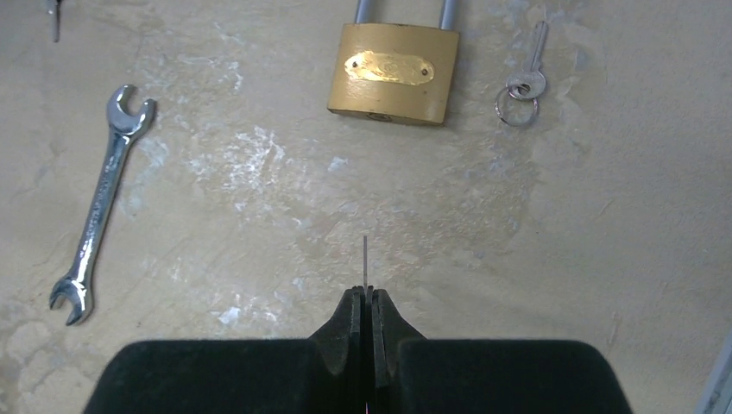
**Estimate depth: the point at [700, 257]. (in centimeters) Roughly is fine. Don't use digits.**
Eighteen centimetres.

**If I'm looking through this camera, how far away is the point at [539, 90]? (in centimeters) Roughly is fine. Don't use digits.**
Twenty centimetres.

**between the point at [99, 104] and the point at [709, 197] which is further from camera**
The point at [99, 104].

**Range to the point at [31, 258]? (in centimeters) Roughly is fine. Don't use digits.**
Twenty-eight centimetres.

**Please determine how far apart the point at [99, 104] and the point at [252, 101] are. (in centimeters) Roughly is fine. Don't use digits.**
Twelve centimetres.

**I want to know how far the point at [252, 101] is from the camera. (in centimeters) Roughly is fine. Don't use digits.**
Twenty-four centimetres.

